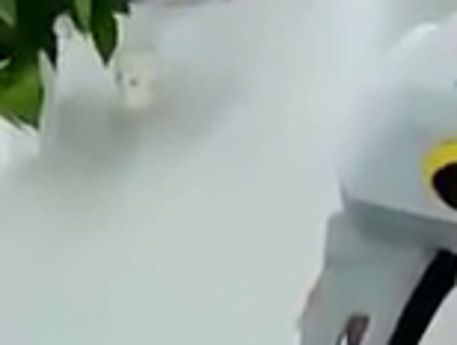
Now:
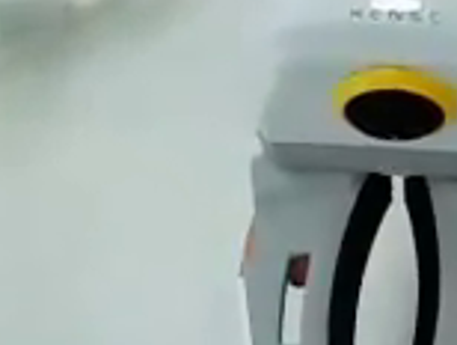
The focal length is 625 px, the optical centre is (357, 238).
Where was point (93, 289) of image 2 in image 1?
out of view
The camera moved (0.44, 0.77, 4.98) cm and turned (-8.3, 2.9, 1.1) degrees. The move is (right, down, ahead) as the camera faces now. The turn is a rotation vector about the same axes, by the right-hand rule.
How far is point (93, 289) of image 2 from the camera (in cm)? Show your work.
Match in image 1: out of view, so can't triangulate
Estimated depth ~ 31.4 cm
